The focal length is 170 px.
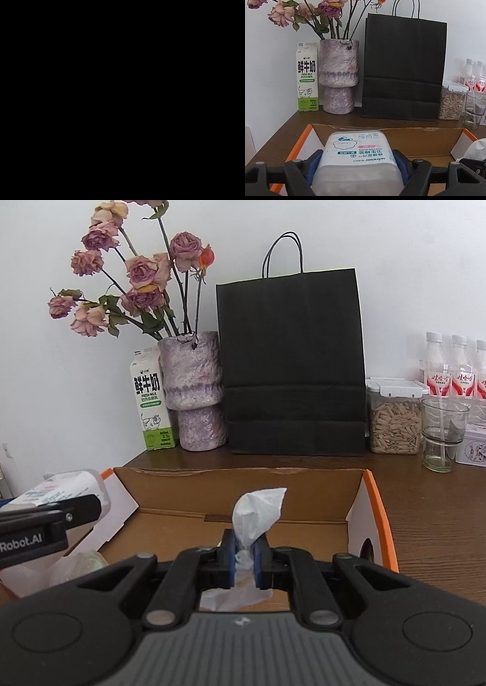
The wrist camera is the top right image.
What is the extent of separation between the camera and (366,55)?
499mm

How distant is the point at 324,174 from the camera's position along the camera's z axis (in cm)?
9.4

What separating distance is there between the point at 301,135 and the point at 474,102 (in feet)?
1.780

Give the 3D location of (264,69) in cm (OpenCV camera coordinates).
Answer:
(-43.6, -13.3, 62.3)

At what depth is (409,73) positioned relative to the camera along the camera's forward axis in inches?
19.94

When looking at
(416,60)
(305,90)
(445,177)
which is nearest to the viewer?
(445,177)

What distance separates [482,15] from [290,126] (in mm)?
852

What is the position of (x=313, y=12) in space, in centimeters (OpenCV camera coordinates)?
(-15.4, -26.6, 45.0)

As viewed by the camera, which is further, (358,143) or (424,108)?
(424,108)

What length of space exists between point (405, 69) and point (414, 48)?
2.88 inches

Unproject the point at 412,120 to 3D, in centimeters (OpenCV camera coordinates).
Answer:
(15.9, 7.4, 54.0)

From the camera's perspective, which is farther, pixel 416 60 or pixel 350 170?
pixel 416 60

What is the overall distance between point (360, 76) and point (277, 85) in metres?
0.360

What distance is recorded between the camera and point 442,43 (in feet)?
1.522

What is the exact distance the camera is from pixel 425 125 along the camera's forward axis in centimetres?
51.2

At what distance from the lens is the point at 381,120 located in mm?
533

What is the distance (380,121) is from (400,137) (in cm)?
20.4

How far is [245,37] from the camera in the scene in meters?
0.580

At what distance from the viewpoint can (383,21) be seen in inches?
18.83

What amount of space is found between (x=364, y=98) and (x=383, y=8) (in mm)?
330

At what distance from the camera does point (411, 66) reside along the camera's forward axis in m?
0.502

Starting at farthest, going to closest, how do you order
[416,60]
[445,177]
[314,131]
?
[416,60] > [314,131] > [445,177]

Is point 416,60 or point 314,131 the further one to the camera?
point 416,60
